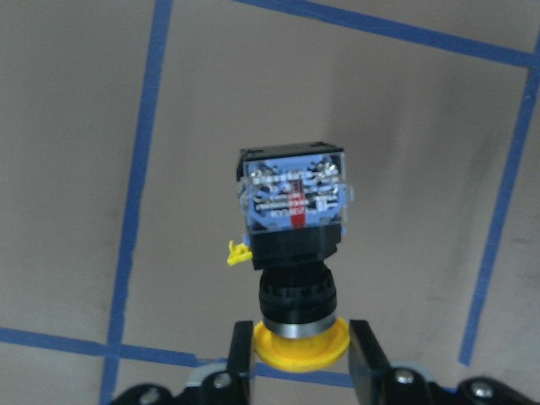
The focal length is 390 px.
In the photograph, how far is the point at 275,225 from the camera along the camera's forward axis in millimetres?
124

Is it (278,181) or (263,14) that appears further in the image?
(263,14)

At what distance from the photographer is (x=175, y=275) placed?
0.256 m

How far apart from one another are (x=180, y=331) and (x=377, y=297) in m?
0.135

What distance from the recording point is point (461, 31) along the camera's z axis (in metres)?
0.248

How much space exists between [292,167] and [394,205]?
0.157 m

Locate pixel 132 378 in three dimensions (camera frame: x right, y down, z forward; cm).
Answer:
(-9.3, 11.8, 26.3)

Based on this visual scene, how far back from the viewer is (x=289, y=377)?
27.1cm

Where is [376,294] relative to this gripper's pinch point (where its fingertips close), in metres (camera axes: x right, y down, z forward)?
(0.060, 0.004, 0.107)

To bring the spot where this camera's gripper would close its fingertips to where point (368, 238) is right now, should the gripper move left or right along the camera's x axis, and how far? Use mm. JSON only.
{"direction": "right", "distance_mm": 53}

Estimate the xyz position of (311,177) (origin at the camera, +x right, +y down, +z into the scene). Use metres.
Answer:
(0.013, -0.008, 0.123)

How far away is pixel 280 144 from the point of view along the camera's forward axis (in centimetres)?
24.9

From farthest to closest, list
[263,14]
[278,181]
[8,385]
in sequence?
1. [8,385]
2. [263,14]
3. [278,181]

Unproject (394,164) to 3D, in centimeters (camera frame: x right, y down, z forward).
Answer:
(8.1, -2.6, 25.6)

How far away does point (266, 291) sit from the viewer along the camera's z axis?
135 millimetres

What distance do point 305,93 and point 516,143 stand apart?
5.73 inches

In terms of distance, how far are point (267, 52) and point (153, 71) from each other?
0.231 feet

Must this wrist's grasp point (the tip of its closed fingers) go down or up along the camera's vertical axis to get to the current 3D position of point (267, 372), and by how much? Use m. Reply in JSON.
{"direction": "down", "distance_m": 0.058}

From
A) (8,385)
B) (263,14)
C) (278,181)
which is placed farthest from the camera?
(8,385)

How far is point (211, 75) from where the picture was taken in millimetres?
241

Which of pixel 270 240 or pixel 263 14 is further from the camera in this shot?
pixel 263 14

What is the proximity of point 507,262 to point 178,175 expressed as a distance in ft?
0.760

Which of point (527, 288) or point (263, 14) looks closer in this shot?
point (263, 14)

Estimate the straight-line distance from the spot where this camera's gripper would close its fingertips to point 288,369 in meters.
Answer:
0.028

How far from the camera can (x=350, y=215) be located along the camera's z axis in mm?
259

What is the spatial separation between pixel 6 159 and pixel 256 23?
0.174 metres

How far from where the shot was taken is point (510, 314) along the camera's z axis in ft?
0.909
